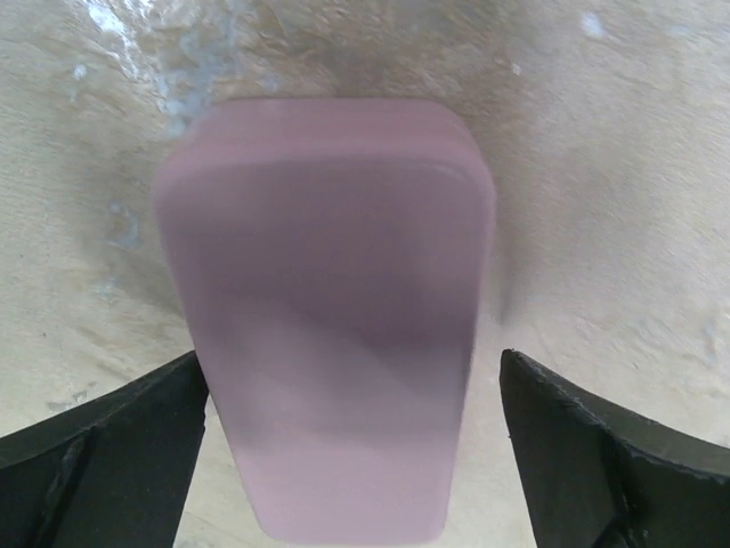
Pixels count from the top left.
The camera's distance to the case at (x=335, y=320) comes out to 0.109 m.
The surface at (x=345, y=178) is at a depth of 0.089 m.
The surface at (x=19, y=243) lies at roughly 0.135 m from the camera.
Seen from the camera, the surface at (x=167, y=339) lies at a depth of 0.158 m.
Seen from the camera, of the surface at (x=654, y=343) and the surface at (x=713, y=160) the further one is the surface at (x=654, y=343).
